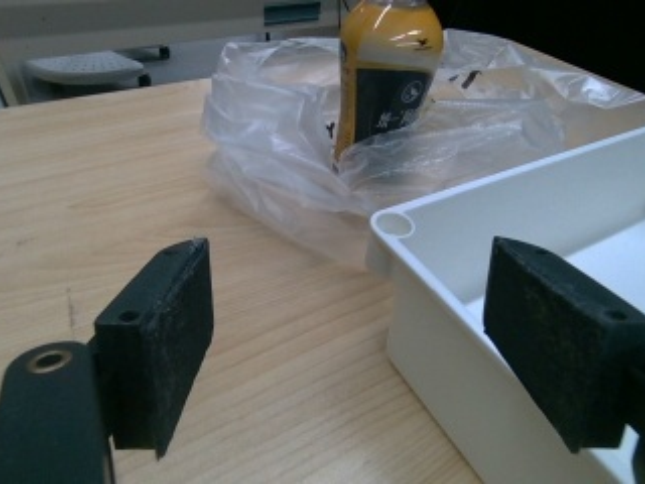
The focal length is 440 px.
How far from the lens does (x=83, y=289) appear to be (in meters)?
0.25

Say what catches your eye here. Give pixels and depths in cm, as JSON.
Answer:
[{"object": "bottle", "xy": [385, 69], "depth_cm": 23.6}, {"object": "bag", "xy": [281, 142], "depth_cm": 22.4}]

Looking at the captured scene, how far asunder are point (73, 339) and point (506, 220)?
24.0cm

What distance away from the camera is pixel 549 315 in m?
0.08

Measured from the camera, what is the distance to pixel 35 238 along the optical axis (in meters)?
0.27

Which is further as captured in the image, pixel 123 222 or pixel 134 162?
pixel 134 162

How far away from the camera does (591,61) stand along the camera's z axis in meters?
1.34

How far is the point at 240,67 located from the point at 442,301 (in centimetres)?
21.5

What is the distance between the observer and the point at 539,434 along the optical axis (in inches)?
5.58

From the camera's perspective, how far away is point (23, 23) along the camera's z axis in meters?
1.11

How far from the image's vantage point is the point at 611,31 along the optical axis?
4.185 feet

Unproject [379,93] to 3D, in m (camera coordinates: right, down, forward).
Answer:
(0.032, -0.083, 0.247)

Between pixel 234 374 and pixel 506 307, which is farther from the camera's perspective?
pixel 234 374

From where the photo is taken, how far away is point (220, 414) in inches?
7.92

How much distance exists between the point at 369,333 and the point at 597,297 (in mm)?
173

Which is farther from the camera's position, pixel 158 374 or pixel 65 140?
pixel 65 140

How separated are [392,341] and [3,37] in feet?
4.51

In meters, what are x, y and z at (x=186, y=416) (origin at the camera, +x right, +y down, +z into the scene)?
(-0.063, 0.081, 0.199)
